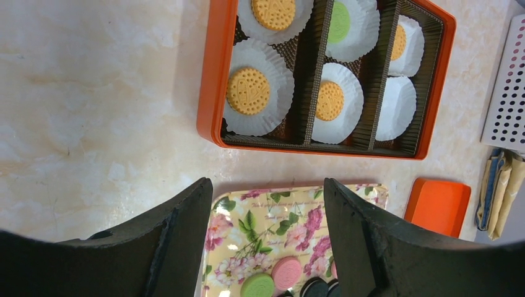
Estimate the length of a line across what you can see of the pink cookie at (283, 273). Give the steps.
True size ~ 4.2 cm
Opposite edges: (273, 279), (301, 265)
Size in pixels = sqrt((301 - 273)**2 + (279 - 265)**2) = 31 px
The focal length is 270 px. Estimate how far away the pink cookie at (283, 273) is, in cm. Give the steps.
Depth = focal length * true size / size in pixels = 270 * 4.2 / 31 = 36.6 cm
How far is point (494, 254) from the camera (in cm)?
4.2
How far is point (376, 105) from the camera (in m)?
0.333
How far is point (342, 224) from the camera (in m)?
0.112
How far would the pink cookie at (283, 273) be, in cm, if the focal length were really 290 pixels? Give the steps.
Depth = focal length * true size / size in pixels = 290 * 4.2 / 31 = 39.3 cm
